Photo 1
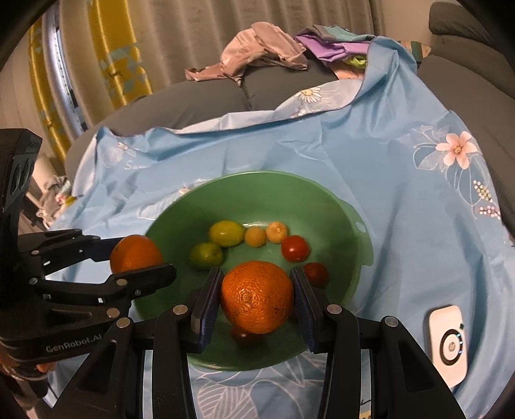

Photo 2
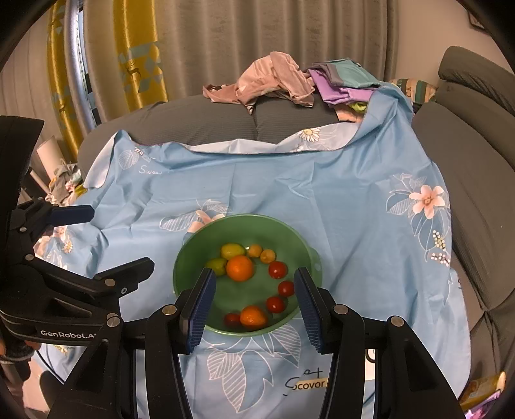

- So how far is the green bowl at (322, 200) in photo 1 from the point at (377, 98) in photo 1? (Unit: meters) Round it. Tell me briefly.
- Around 0.44 meters.
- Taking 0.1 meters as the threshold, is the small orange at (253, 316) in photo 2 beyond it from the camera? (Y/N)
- Y
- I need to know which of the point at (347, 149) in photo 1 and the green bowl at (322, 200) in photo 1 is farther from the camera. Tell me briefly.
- the point at (347, 149) in photo 1
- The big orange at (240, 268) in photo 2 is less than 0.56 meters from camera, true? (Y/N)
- Y
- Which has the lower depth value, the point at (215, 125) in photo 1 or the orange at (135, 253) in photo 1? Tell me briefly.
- The orange at (135, 253) in photo 1 is closer to the camera.
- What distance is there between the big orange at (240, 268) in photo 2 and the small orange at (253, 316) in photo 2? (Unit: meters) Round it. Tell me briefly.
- It comes to 0.08 meters.
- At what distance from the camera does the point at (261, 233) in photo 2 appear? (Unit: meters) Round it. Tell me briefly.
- Looks like 0.36 meters.
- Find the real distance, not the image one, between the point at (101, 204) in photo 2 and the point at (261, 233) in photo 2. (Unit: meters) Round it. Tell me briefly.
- Approximately 0.56 meters.
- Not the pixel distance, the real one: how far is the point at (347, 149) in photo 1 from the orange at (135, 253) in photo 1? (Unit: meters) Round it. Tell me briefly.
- Around 0.43 meters.
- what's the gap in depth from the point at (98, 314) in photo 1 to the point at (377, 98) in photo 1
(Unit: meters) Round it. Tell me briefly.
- 0.32 meters, approximately.
